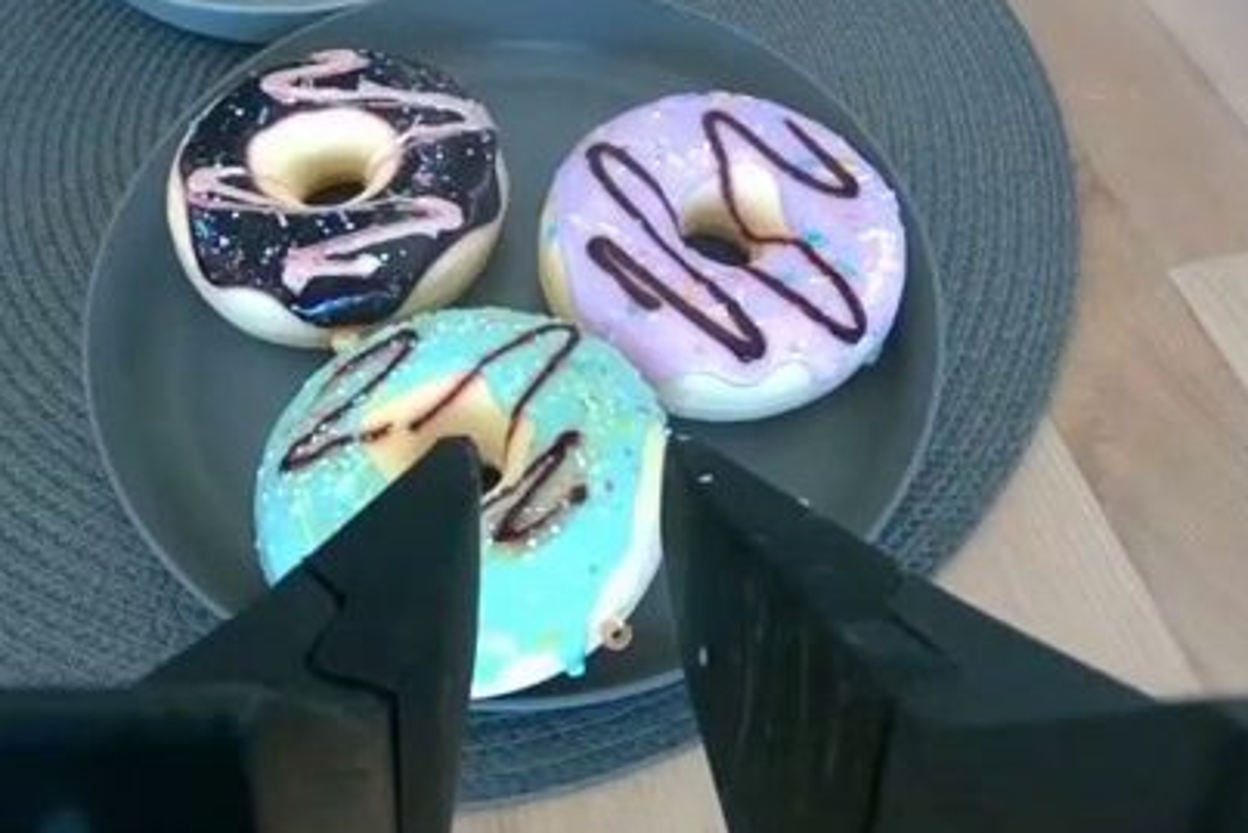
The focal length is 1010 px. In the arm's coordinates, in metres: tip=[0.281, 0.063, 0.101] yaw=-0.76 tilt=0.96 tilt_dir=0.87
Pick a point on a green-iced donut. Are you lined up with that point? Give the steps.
Green-iced donut: at (549, 571)
Where the gripper would land if lowered vertically: (583, 704)
Offset right in the image ≈ -0.005 m
Offset up in the image ≈ 0.017 m
Image right, in the arm's axes = (cos(yaw), sin(yaw)) = (cos(-0.76), sin(-0.76)) = (0.725, -0.689)
Image up, in the arm's axes = (-sin(yaw), cos(yaw)) = (0.689, 0.725)
Move = offset right × image right + offset up × image up = -0.005 × (0.725, -0.689) + 0.017 × (0.689, 0.725) = (0.008, 0.016) m
Goal = tip + move = (0.281, 0.063) + (0.008, 0.016) = (0.289, 0.079) m
Distance to move = √(0.008² + 0.016²) = 0.018 m
Lined up (within 0.02 m)? 0.018 < 0.02, so yes
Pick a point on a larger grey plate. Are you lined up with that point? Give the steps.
Larger grey plate: at (905, 401)
Where the gripper would land if lowered vertically: (583, 704)
Offset right in the image ≈ 0.072 m
Offset up in the image ≈ 0.063 m
Image right, in the arm's axes = (cos(yaw), sin(yaw)) = (cos(-0.76), sin(-0.76)) = (0.725, -0.689)
Image up, in the arm's axes = (-sin(yaw), cos(yaw)) = (0.689, 0.725)
Move = offset right × image right + offset up × image up = 0.072 × (0.725, -0.689) + 0.063 × (0.689, 0.725) = (0.096, -0.004) m
Goal = tip + move = (0.281, 0.063) + (0.096, -0.004) = (0.377, 0.059) m
Distance to move = √(0.096² + (-0.004)²) = 0.096 m
Lined up (within 0.02 m)? 0.096 ≥ 0.02, so no
